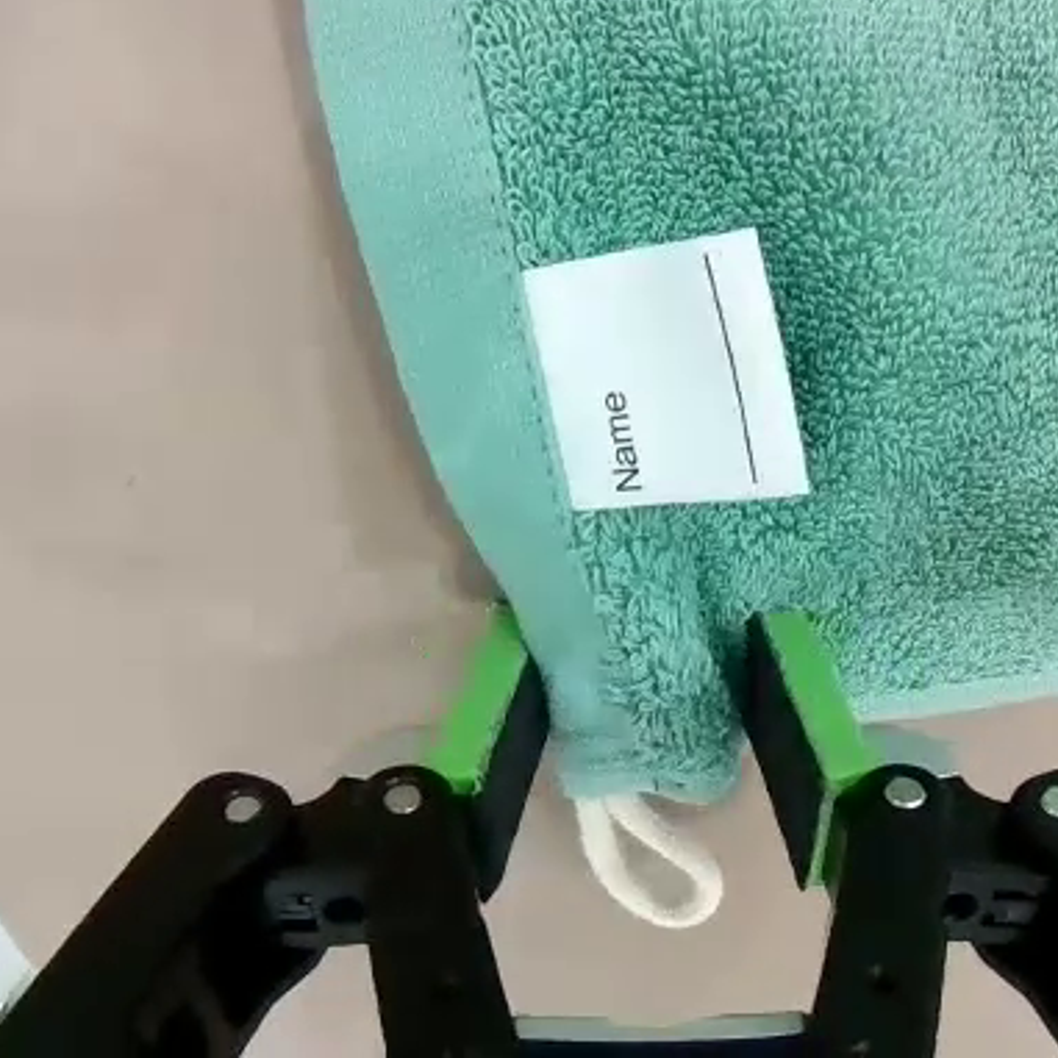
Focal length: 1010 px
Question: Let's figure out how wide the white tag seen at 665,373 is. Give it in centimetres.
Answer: 3.1 cm.

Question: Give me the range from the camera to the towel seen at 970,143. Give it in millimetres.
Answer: 120 mm.

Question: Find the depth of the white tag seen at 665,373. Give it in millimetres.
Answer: 127 mm.

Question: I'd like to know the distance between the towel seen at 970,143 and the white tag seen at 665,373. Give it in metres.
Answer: 0.050 m.

